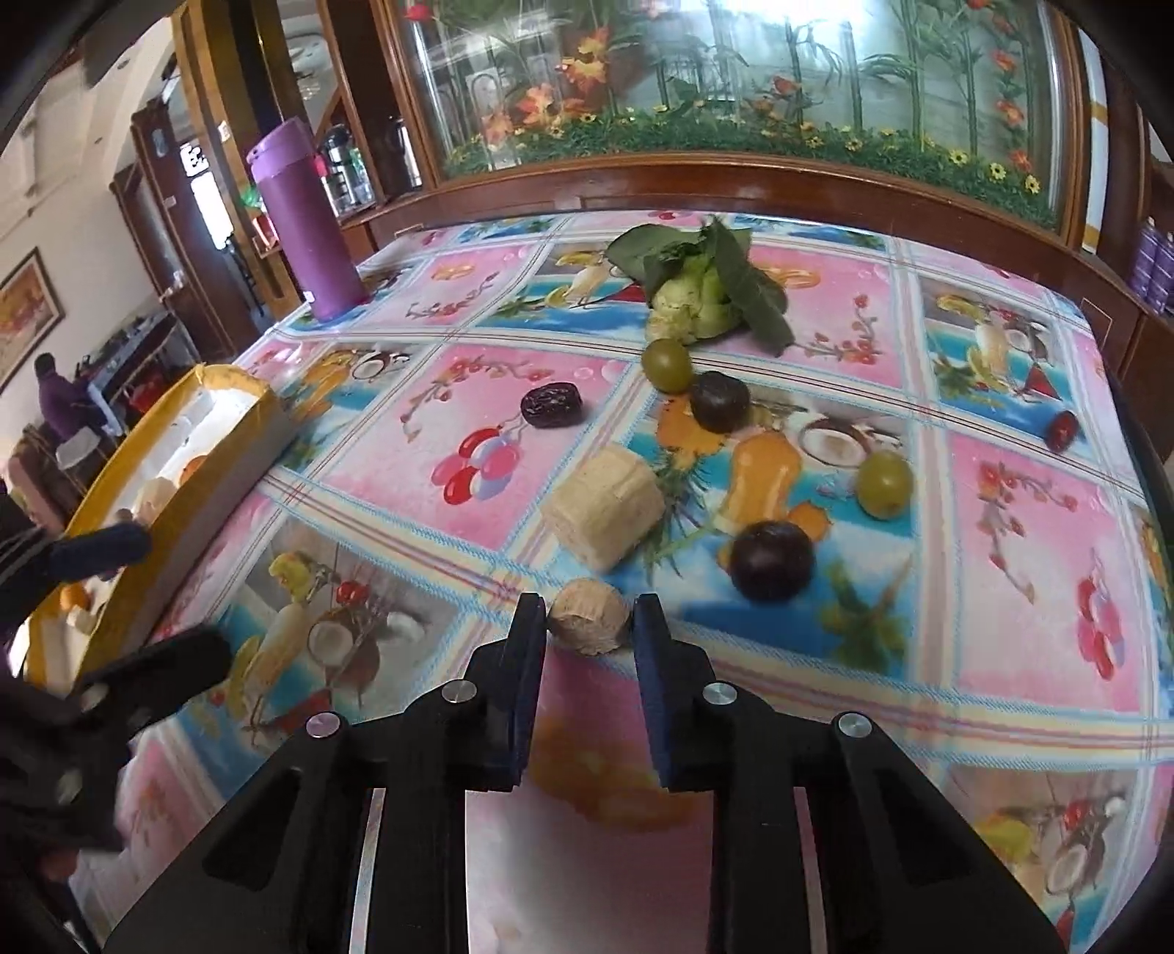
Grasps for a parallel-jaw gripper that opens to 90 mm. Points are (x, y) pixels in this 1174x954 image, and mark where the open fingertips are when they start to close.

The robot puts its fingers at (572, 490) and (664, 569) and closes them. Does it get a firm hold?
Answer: Yes

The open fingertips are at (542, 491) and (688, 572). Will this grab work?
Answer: Yes

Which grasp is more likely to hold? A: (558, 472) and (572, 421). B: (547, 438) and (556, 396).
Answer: B

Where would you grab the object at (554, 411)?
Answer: [[508, 399], [593, 449]]

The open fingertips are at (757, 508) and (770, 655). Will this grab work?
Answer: Yes

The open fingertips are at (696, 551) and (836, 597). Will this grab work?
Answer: Yes

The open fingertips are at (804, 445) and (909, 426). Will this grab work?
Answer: No

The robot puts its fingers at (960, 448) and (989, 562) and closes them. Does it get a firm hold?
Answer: No

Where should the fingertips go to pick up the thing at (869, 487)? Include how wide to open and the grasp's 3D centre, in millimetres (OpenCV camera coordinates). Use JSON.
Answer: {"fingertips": [[829, 468], [927, 523]], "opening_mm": 45, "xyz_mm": [110, 2, 142]}

